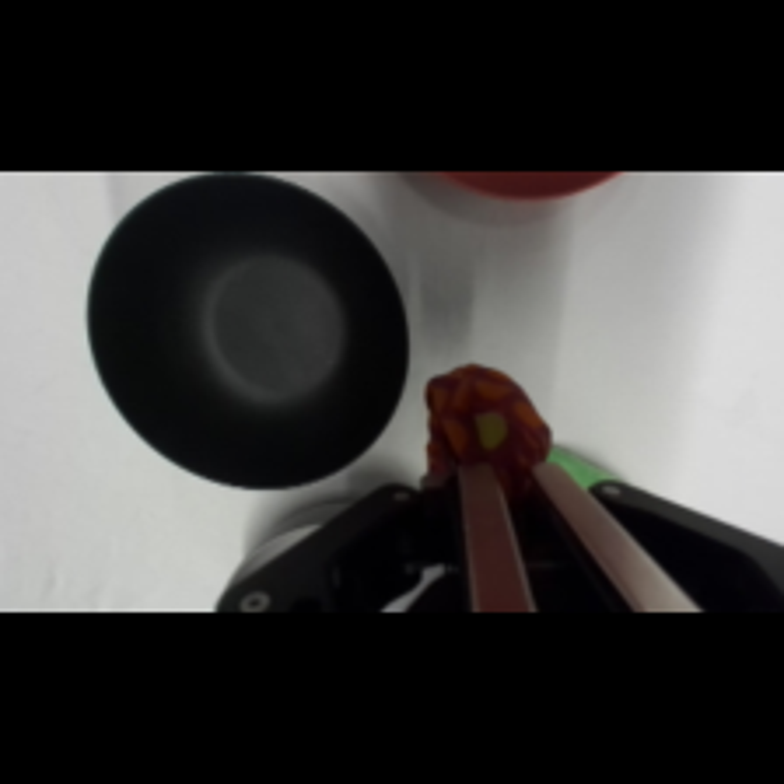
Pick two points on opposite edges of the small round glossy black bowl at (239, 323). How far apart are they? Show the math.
Physical size ~ 17.5 cm
Edges: (131, 215), (366, 450)
Size in the image = sqrt((366 - 131)**2 + (450 - 215)**2) = 332 px
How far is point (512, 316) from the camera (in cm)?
28.4
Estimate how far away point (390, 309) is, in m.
0.237
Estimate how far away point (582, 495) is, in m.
0.099
